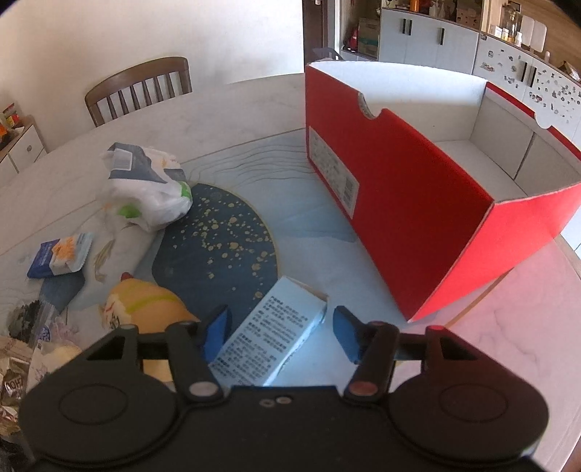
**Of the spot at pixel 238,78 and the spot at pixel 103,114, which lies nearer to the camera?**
spot at pixel 103,114

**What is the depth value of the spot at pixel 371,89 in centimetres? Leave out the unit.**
24.0

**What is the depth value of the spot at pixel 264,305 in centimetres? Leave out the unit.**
13.2

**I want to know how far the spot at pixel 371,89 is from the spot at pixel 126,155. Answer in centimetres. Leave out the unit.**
24.8

